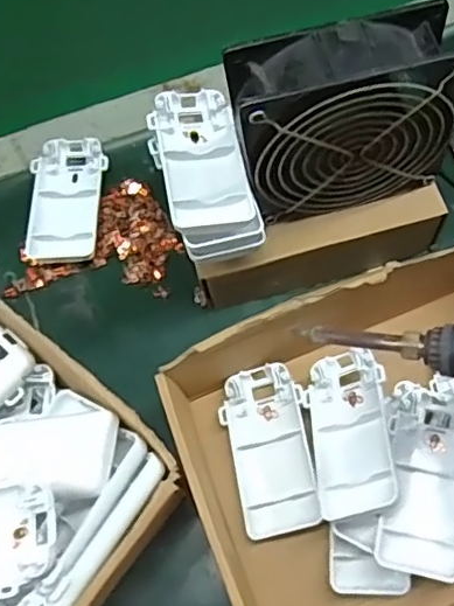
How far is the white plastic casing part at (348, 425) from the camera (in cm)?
37.0
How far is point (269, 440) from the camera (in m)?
0.378
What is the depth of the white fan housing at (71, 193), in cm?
46.1
